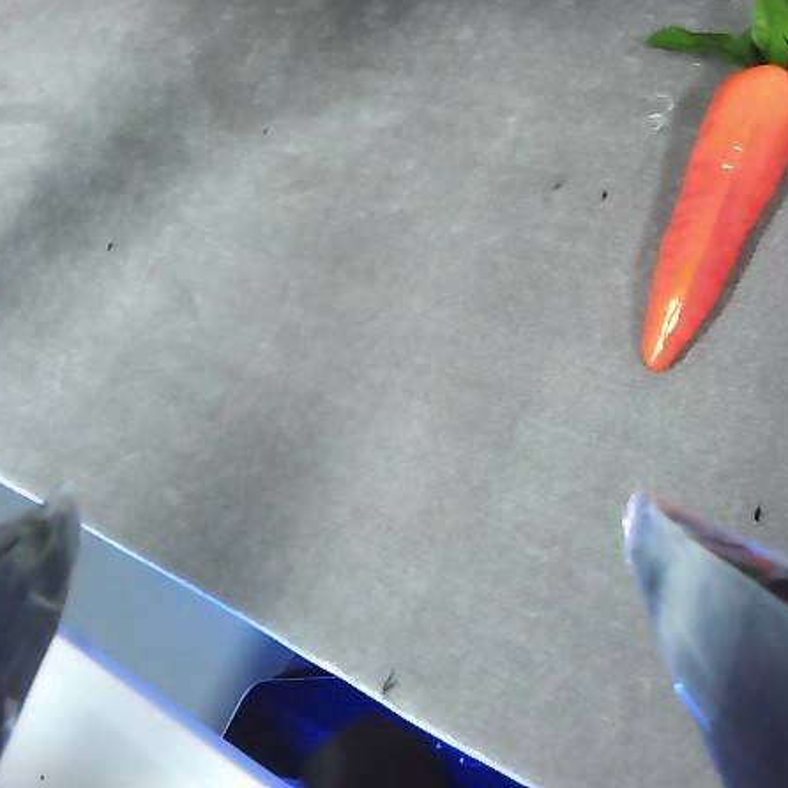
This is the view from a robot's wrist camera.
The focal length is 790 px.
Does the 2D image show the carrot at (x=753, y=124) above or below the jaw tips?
above

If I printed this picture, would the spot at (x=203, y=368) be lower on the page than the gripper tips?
no

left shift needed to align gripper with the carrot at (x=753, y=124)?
no

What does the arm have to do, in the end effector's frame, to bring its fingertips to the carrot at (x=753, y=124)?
16.5 cm right, then 4.4 cm up, then 23.3 cm forward

